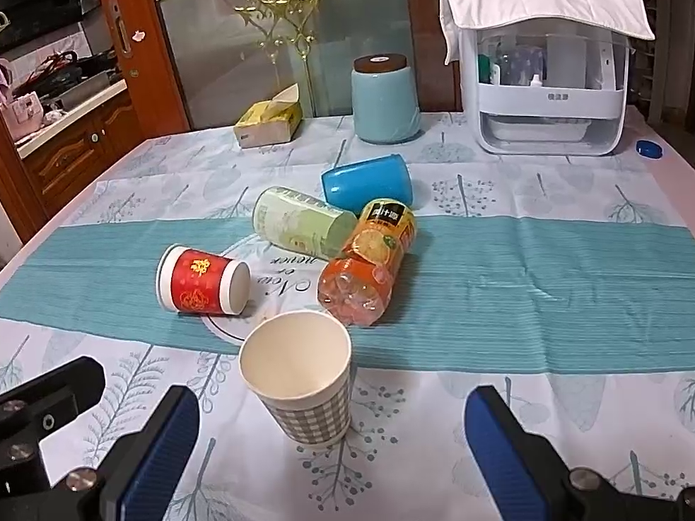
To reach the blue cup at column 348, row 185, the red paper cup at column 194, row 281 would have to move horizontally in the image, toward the right.
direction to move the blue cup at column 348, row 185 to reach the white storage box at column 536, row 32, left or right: right
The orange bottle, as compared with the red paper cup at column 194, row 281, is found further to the right in the image.
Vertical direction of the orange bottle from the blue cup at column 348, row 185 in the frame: down
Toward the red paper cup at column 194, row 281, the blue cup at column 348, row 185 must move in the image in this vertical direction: down.
